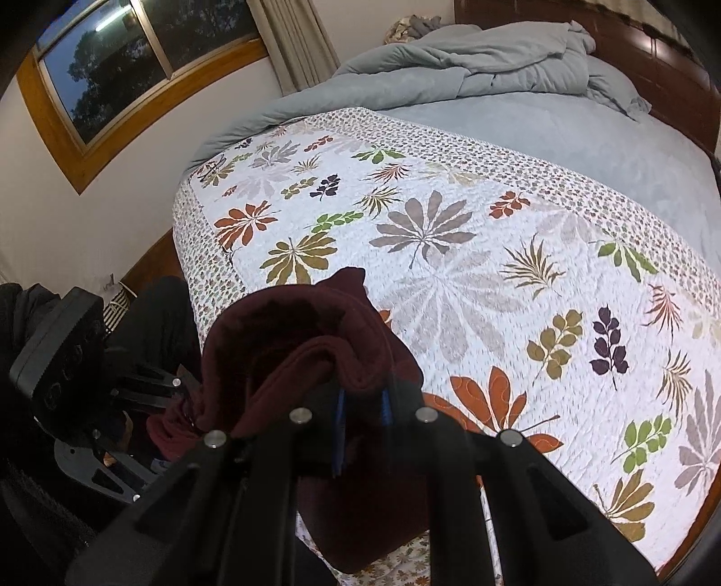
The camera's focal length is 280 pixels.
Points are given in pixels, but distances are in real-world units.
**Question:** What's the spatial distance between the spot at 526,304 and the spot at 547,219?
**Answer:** 18.7 cm.

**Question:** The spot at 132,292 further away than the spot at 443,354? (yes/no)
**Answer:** Yes.

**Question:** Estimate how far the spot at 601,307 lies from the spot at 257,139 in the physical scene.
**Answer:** 116.8 cm.

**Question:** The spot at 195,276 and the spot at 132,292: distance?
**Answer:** 135.0 cm.

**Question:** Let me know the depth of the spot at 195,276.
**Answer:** 55.5 cm.

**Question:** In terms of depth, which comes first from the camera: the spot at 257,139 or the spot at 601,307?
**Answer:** The spot at 601,307.

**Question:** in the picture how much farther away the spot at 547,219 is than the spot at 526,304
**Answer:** 6.7 cm.

